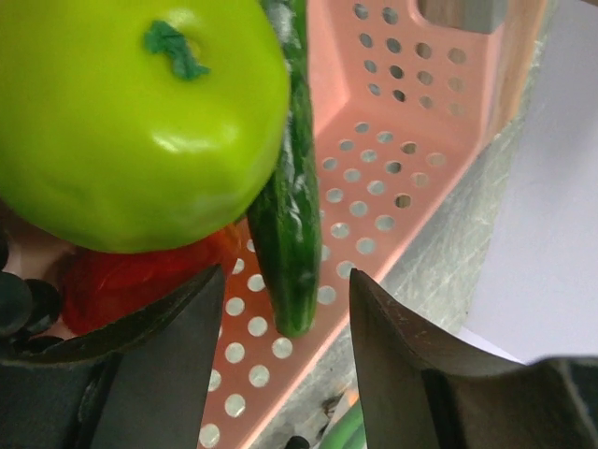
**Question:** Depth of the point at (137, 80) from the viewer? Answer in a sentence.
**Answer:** The depth at the point at (137, 80) is 7.7 centimeters.

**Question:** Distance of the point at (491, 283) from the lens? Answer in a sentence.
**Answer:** The camera's distance to the point at (491, 283) comes out to 81.6 centimeters.

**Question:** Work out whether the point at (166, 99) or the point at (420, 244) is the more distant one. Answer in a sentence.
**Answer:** Between the point at (166, 99) and the point at (420, 244), the greater distance from the camera belongs to the point at (420, 244).

